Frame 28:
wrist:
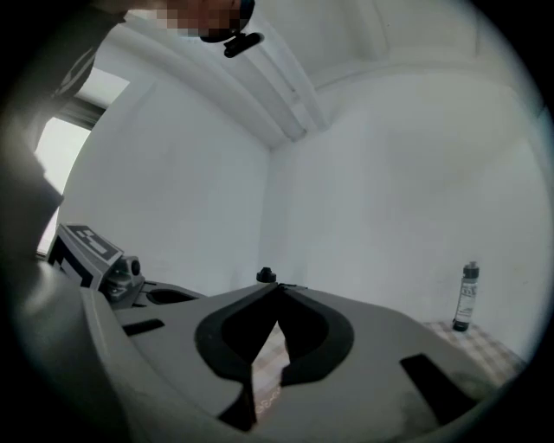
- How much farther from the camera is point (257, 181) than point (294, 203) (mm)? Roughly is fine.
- About 123 mm.
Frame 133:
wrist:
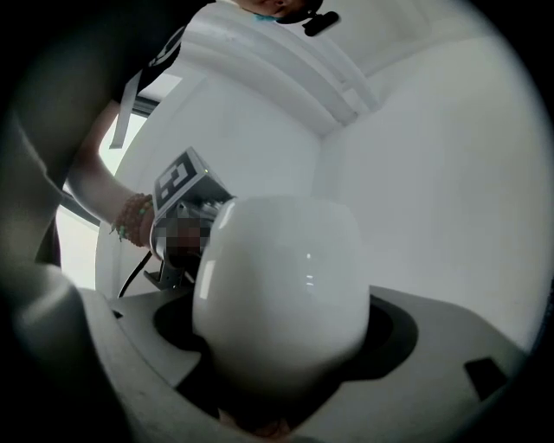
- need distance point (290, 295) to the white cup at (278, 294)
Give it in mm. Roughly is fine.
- Straight line: 6 mm.
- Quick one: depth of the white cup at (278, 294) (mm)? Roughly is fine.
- It's 63 mm away.
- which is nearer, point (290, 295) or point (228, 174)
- Point (290, 295) is in front.
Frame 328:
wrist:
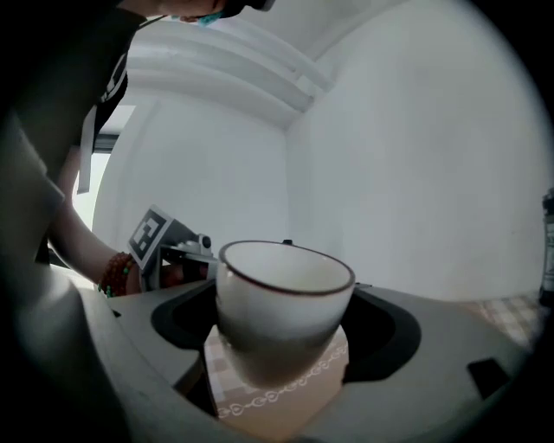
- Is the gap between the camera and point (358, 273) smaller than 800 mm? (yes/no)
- yes
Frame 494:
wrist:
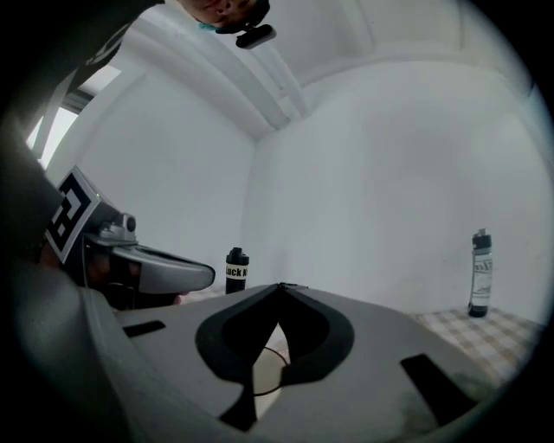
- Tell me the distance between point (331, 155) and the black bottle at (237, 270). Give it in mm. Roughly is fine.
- Estimated: 670 mm.
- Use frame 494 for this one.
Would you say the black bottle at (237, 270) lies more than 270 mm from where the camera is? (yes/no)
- yes
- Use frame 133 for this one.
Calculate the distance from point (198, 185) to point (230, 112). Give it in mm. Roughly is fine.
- approx 811 mm
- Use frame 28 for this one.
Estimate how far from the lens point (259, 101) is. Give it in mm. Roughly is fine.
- About 630 mm.
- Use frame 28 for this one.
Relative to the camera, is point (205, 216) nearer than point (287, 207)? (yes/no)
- yes
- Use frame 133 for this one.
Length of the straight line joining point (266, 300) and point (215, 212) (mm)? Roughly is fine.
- About 96 mm, straight-line.
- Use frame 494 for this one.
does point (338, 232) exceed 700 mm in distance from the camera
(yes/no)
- no
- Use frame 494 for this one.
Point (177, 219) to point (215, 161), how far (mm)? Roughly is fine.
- It comes to 414 mm.
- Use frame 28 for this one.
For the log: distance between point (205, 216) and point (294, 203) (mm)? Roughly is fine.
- roughly 519 mm
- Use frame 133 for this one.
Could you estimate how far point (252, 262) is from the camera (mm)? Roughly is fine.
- Close to 68 mm.
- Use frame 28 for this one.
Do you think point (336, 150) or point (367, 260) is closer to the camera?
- Point (367, 260), by the look of it.
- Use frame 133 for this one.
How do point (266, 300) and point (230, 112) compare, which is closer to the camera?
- Point (266, 300), by the look of it.
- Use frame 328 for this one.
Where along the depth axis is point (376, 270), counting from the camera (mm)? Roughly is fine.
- 393 mm or so.
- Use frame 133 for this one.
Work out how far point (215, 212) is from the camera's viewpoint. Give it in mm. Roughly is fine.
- 123 mm or so.
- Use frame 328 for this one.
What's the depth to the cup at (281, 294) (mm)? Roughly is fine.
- That's 47 mm.
